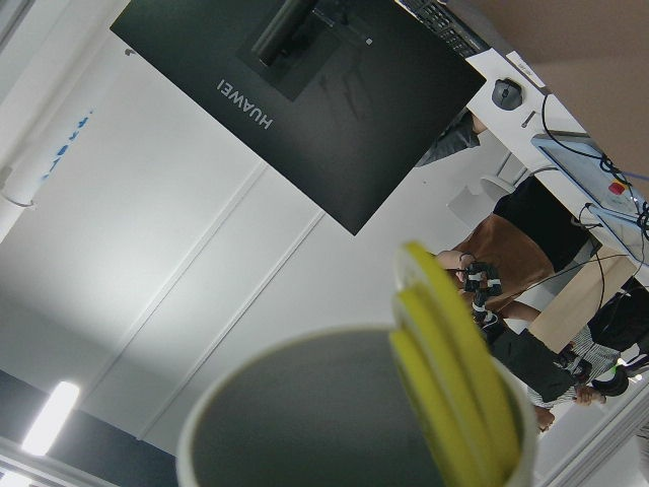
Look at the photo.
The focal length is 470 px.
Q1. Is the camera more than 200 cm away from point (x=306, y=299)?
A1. Yes

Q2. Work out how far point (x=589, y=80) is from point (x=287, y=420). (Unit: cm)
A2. 60.8 cm

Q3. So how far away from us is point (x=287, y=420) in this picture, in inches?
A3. 6.1 in

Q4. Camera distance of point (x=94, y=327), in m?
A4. 2.684 m

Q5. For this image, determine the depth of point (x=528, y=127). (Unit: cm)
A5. 117.4 cm

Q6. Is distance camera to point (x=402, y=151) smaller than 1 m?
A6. Yes

